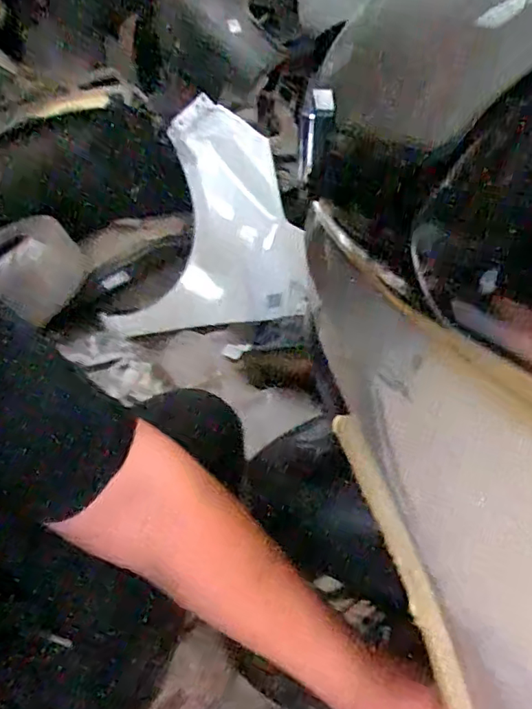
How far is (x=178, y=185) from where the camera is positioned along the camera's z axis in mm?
2035

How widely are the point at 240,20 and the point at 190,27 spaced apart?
0.222 m

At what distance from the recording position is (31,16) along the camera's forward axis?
2341mm

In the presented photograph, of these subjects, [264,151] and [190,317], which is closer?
[264,151]

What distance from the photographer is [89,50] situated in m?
2.342

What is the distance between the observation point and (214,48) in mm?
2191

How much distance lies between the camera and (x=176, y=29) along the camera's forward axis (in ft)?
7.186

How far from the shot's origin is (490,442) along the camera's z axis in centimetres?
24.8

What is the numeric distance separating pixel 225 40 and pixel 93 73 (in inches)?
23.82

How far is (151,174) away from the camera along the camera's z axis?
81.26 inches

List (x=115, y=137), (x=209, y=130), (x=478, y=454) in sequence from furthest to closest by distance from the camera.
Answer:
1. (x=115, y=137)
2. (x=209, y=130)
3. (x=478, y=454)

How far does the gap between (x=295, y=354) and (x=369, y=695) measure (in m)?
1.151

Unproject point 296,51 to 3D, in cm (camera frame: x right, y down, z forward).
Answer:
(11.3, -112.3, 201.4)

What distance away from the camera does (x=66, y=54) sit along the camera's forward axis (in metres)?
2.372

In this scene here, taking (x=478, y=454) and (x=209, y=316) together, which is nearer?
(x=478, y=454)

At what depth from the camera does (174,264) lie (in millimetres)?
2065

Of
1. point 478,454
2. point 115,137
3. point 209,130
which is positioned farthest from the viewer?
point 115,137

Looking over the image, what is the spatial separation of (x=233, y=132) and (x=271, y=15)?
0.562 meters

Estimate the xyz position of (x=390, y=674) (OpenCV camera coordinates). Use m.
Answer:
(0.096, 0.248, 0.419)

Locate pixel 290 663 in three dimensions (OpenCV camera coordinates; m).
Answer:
(0.019, 0.247, 0.434)

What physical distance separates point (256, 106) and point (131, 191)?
0.639m

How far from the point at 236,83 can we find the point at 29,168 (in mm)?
907

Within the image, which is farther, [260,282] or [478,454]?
[260,282]
